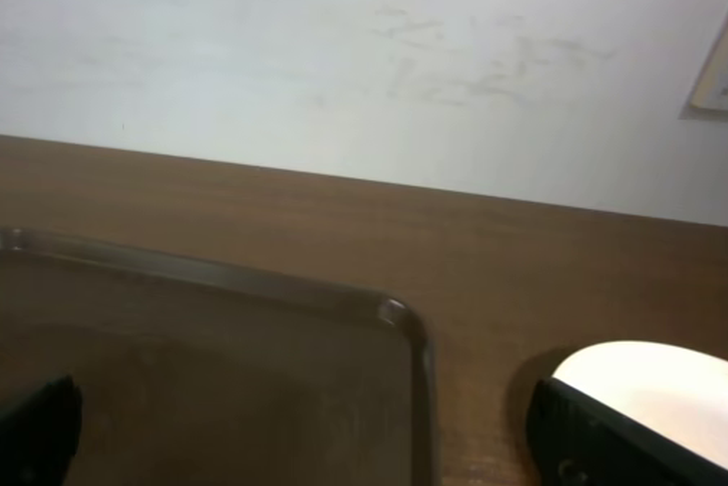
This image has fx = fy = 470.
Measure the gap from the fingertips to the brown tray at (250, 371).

It measures 9.3 inches.

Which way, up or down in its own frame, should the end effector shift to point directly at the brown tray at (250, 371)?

Shift down.

